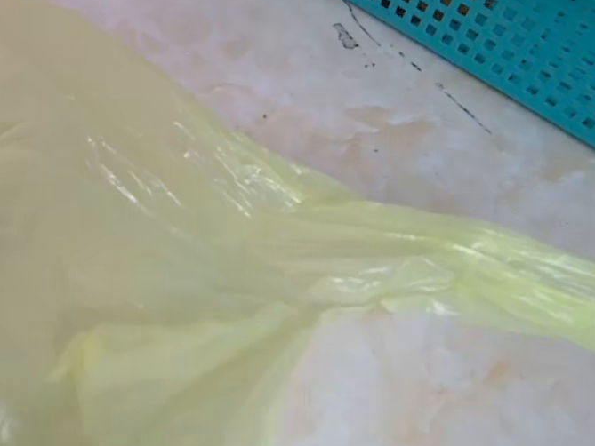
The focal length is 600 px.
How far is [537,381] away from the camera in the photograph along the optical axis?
0.342 m

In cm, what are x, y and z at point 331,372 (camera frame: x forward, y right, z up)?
(31.5, 1.2, -6.6)

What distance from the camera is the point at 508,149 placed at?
40.5 centimetres

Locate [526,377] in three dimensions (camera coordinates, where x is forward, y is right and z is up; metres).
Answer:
(0.341, 0.098, -0.066)

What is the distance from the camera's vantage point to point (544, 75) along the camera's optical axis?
392mm

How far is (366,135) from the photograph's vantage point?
387mm

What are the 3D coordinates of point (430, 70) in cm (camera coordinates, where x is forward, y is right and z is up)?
(42.3, 7.7, 9.2)

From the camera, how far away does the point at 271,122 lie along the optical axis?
0.374 meters

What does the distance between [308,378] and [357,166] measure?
0.122 meters

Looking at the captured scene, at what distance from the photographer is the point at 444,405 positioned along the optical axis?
12.71 inches

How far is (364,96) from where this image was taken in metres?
0.401

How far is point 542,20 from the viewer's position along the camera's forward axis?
358 millimetres

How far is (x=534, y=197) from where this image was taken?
0.394 metres
